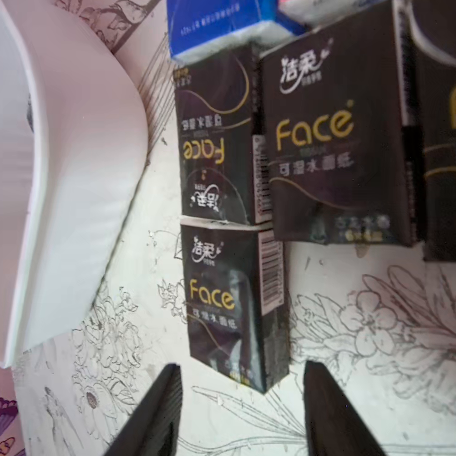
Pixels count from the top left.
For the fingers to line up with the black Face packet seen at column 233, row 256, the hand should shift 0.005 m to the left.
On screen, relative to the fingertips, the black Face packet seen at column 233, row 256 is higher.
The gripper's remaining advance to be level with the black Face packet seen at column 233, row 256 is 0.039 m.
